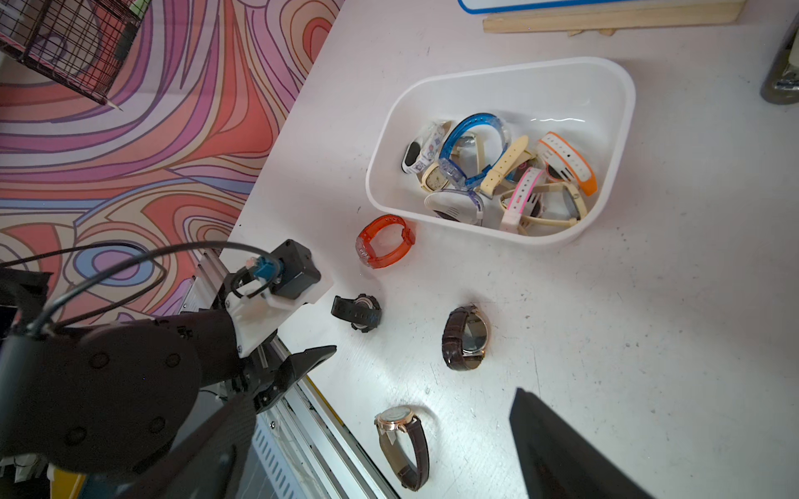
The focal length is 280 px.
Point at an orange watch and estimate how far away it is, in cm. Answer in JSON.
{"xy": [370, 258], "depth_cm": 37.1}
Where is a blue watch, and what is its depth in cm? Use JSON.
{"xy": [464, 182], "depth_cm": 31.6}
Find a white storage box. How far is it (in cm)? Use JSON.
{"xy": [572, 97], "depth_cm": 27.8}
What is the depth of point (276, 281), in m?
0.224
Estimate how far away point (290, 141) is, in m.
0.596
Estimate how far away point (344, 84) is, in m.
0.548
